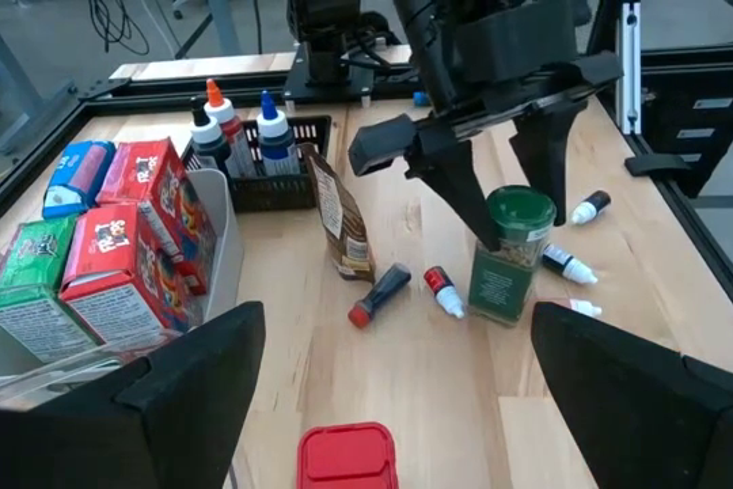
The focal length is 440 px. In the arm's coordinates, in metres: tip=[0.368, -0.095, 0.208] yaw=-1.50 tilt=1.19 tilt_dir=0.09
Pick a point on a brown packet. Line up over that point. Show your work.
Brown packet: at (345, 218)
Spot straight below the gripper: below the picture
Gap right in the picture ≈ -0.031 m
Gap up in the picture ≈ 0.209 m
Picture right, in the arm's axes = (cos(yaw), sin(yaw)) = (cos(-1.50), sin(-1.50)) = (0.071, -0.997)
Picture up, in the arm's axes = (-sin(yaw), cos(yaw)) = (0.997, 0.071)
Move = gap right × picture right + gap up × picture up = -0.031 × (0.071, -0.997) + 0.209 × (0.997, 0.071) = (0.206, 0.046) m
New position = tip + move = (0.368, -0.095) + (0.206, 0.046) = (0.574, -0.049) m
Distance to move = √(0.206² + 0.046²) = 0.211 m
Lined up before the move (within 0.02 m)? 0.211 ≥ 0.02, so no
